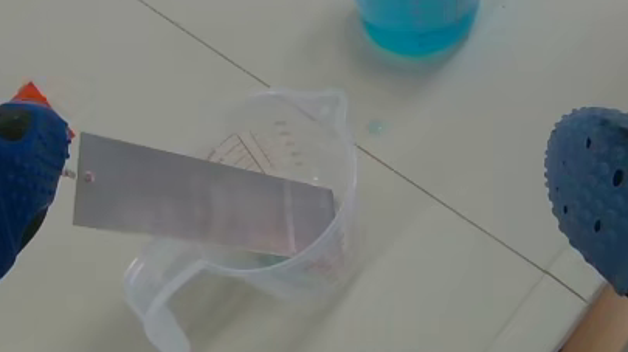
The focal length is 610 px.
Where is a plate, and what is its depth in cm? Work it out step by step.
Pixel: (200, 196)
Edge pixels: (196, 241), (210, 161)
Span in the image = sqrt((210 - 196)^2 + (241 - 161)^2) = 81 px
True span: about 4.2 cm
Depth = focal length * true span / span in the image = 610 * 4.2 / 81 = 31.6 cm
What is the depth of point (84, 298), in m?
0.366
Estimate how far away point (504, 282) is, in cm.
30.2
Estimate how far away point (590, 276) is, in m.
0.292
